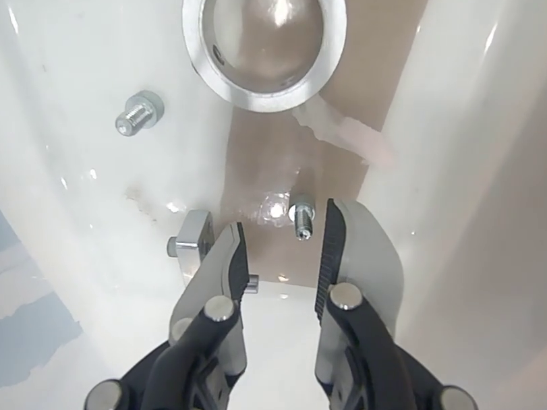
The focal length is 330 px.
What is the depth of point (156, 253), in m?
0.175
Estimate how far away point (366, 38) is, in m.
0.109
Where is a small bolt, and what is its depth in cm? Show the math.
Pixel: (144, 107)
Opposite edges: (126, 102), (151, 126)
Size in pixels = sqrt((151 - 126)^2 + (126 - 102)^2) = 35 px
Physical size: about 1.3 cm
Distance from the camera = focal length * physical size / size in pixels = 330 * 1.3 / 35 = 12.3 cm
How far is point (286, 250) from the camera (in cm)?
17.2
